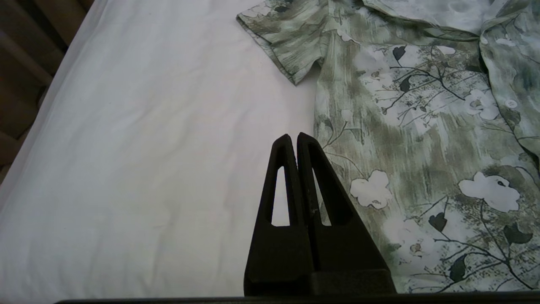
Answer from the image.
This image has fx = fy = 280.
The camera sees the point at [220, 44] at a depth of 16.4 inches.
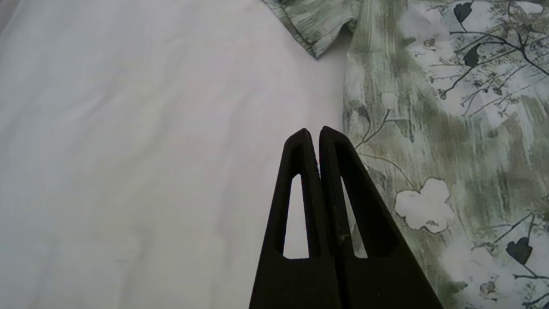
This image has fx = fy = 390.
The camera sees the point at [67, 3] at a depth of 16.9 inches.
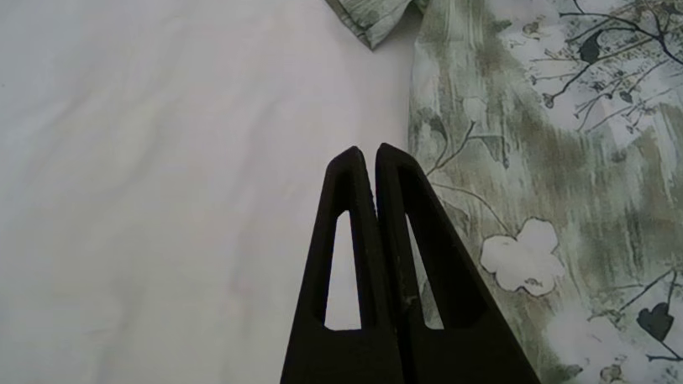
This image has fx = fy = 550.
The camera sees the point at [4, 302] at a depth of 11.7 inches.
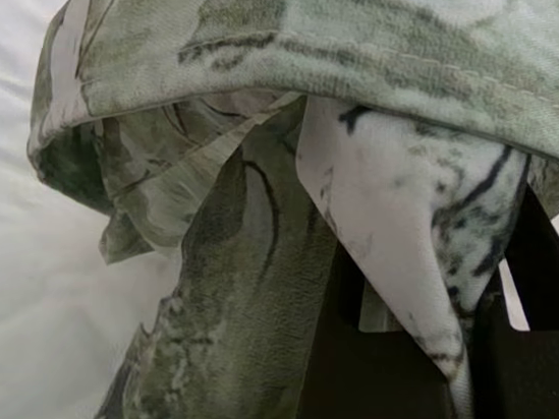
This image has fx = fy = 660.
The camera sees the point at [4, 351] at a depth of 17.0 inches.
